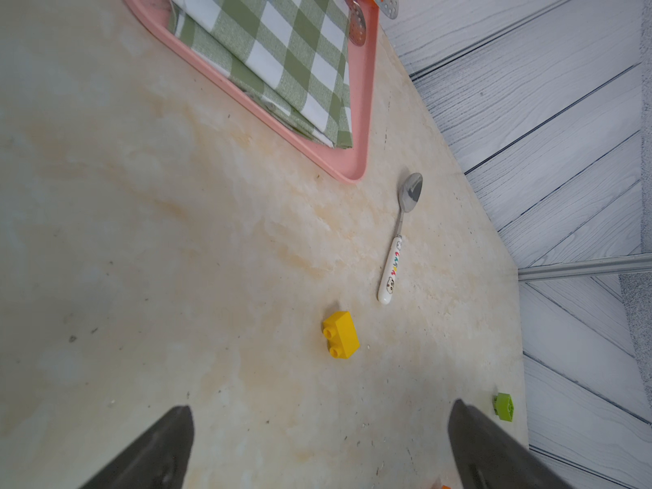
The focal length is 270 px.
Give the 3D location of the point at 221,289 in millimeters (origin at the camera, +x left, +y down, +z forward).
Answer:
(66, 27, 168)

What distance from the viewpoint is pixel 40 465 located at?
10.0 centimetres

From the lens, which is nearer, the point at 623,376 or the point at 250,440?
the point at 250,440

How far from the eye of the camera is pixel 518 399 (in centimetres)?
63.5

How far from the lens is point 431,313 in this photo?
0.377 metres

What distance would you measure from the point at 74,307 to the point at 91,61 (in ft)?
0.379

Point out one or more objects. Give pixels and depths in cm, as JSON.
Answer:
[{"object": "glossy yellow brick", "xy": [341, 333], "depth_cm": 22.0}]

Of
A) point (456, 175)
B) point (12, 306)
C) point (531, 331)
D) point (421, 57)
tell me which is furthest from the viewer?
point (531, 331)

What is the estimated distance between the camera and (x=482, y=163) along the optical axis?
1.912 ft

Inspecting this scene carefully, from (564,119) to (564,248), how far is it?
375mm

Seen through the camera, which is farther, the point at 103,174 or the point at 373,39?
the point at 373,39

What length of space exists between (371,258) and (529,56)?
414 mm

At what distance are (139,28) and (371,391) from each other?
305mm

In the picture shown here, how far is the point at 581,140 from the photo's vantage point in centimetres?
52.9

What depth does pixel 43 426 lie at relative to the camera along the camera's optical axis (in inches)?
4.06

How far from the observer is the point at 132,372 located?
0.419ft

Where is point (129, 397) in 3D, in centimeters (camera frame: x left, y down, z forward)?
(9.5, 6.9, 12.5)

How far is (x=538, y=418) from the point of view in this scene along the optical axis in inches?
26.24
